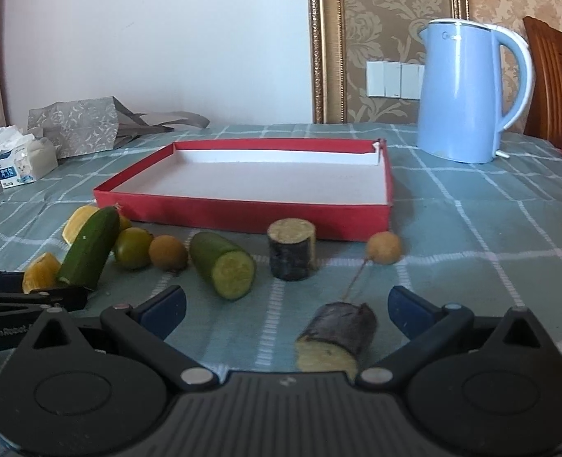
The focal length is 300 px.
Question: Is point 442,246 further back in the scene than point 176,229?
Answer: No

Question: How much distance separates the camera from point 458,328? (in centimeters) Tell me briefly.
Answer: I'd say 7.4 cm.

Question: Estimate the distance from the camera to point 199,262. (in centimeters) Tell me briefly.
Answer: Roughly 20.9 cm from the viewpoint.

